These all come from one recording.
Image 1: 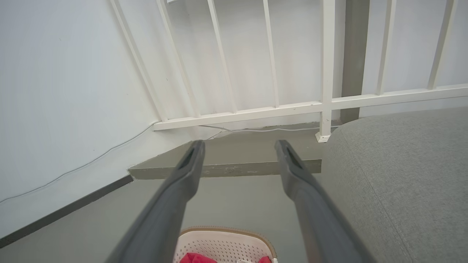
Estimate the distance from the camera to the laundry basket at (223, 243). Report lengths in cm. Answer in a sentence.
It's about 46.2 centimetres away.
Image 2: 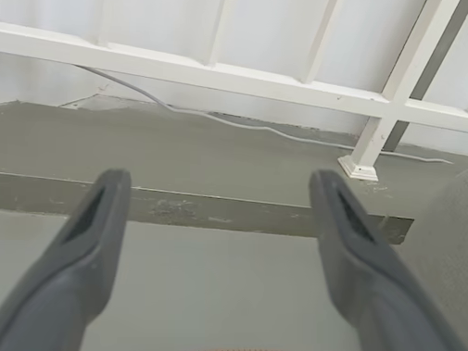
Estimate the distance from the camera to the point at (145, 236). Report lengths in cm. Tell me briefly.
Roughly 75.8 centimetres.
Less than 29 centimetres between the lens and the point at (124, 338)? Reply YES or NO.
NO
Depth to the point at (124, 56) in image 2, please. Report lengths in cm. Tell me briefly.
74.4 centimetres.
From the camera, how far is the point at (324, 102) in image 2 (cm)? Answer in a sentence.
Its depth is about 87.0 centimetres.
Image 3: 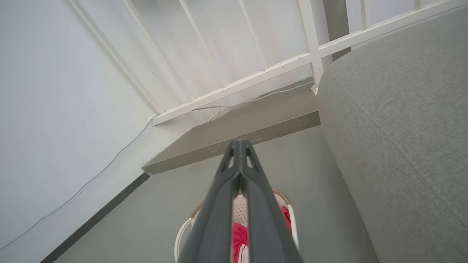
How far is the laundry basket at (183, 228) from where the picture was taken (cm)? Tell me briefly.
Around 44.6 centimetres.
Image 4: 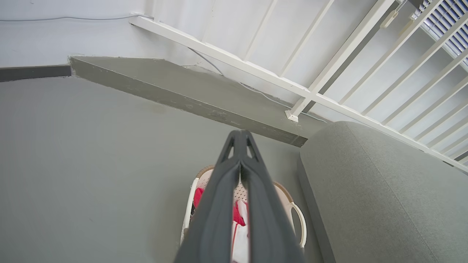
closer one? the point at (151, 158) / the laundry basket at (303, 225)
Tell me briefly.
the laundry basket at (303, 225)
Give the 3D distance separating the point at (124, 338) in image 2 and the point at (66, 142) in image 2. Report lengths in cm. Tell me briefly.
approx 37.4 centimetres
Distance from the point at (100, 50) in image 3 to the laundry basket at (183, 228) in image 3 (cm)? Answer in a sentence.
It's about 80.1 centimetres.
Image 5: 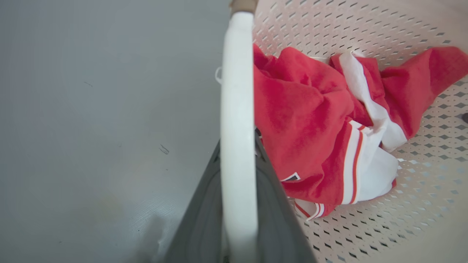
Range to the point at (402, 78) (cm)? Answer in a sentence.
I'd say 17.8 centimetres.
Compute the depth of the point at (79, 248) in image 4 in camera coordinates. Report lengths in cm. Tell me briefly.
34.0 centimetres.
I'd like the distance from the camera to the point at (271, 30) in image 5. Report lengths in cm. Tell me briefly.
15.3 centimetres or so.
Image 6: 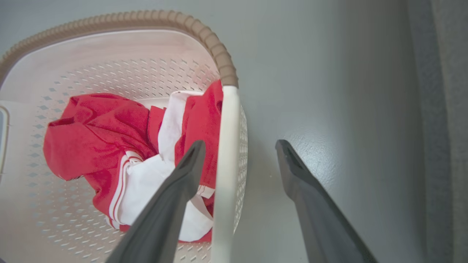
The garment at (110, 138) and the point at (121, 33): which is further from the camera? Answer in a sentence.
My answer is the garment at (110, 138).
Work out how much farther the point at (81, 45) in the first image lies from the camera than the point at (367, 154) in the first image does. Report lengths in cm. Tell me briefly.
Around 34.9 centimetres, I think.
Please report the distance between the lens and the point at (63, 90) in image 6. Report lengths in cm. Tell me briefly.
About 19.9 centimetres from the camera.
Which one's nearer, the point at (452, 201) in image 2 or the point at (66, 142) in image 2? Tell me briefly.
Should be the point at (452, 201) in image 2.
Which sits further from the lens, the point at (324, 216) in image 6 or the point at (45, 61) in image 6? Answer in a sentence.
My answer is the point at (45, 61) in image 6.
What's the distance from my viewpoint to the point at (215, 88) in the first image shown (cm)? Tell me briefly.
Maybe 102.1 centimetres.
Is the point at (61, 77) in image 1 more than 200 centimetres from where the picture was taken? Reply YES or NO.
NO
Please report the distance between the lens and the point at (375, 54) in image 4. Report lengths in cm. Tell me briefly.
Around 93.7 centimetres.
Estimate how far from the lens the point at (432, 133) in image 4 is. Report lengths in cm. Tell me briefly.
110.0 centimetres from the camera.
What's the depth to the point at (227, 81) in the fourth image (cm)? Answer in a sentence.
It's roughly 98.3 centimetres from the lens.
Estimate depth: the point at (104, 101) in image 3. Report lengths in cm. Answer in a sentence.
The camera is 80.0 centimetres from the point at (104, 101) in image 3.
